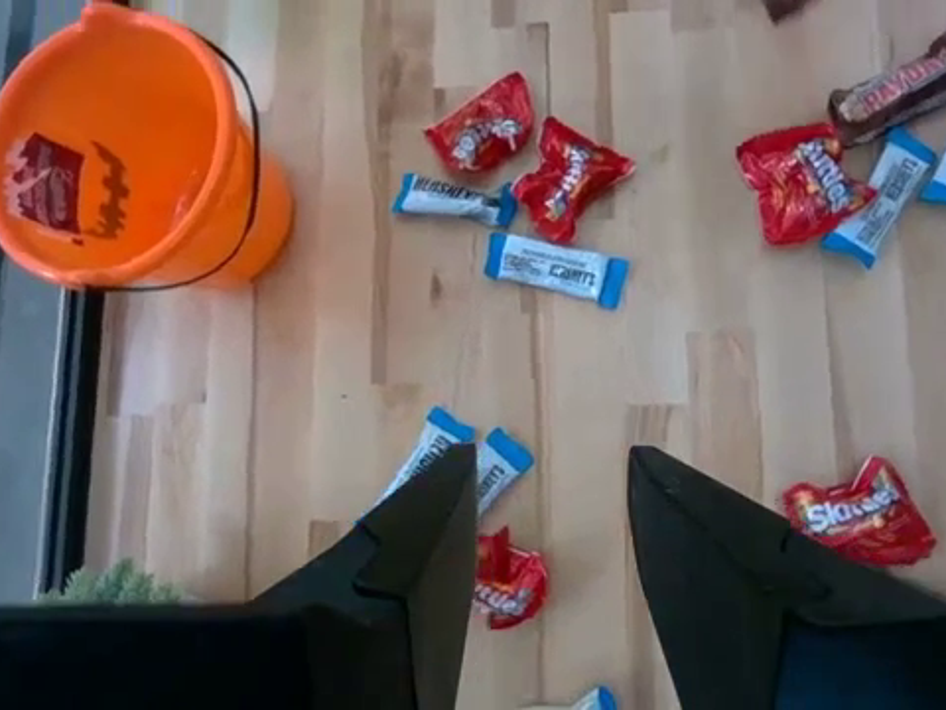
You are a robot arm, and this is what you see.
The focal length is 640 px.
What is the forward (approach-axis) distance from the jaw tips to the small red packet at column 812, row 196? 315 millimetres.
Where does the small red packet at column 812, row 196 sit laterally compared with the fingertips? 187 millimetres to the right.
